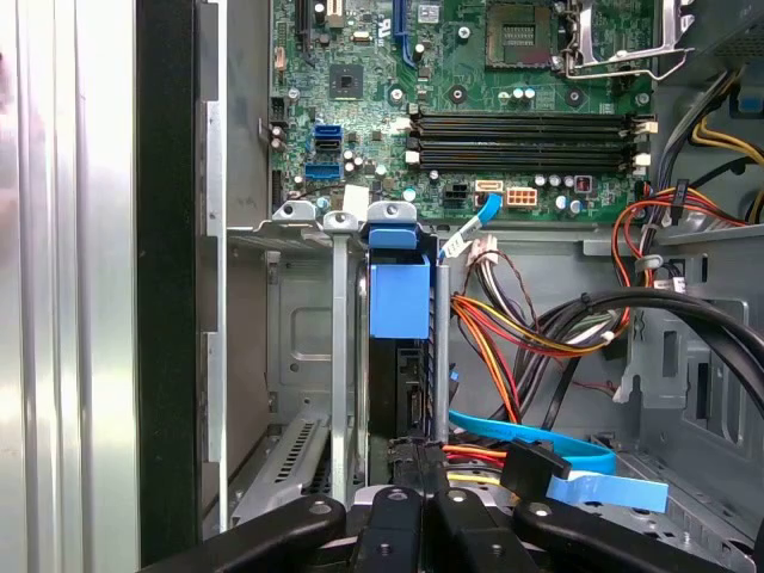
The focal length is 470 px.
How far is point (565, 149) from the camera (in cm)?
30.0
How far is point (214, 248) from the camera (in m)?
0.16
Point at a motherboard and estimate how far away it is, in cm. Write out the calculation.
Position in the image: (436, 104)
Edge pixels: (271, 109), (650, 112)
Span in pixels = sqrt((650 - 271)**2 + (112 - 109)**2) = 379 px
Actual span ~ 24.5 cm
Distance from the camera = focal length * actual span / span in pixels = 470 * 24.5 / 379 = 30.4 cm
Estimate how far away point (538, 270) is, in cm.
32.0
